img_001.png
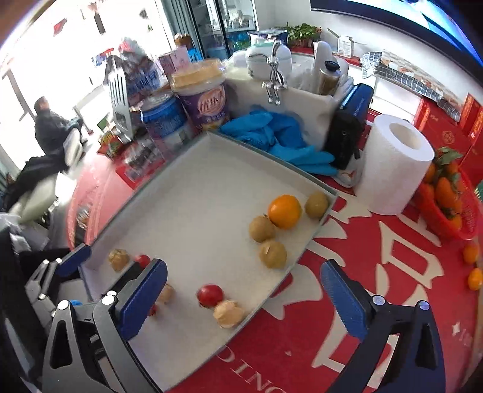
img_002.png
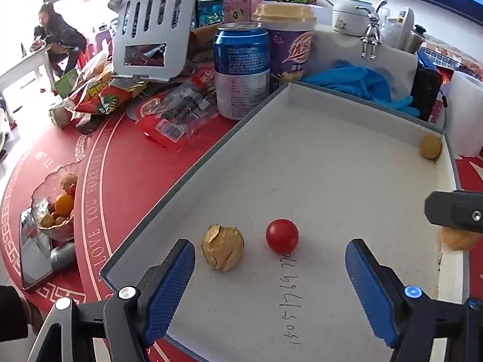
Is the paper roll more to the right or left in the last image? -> right
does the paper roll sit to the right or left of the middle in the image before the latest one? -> right
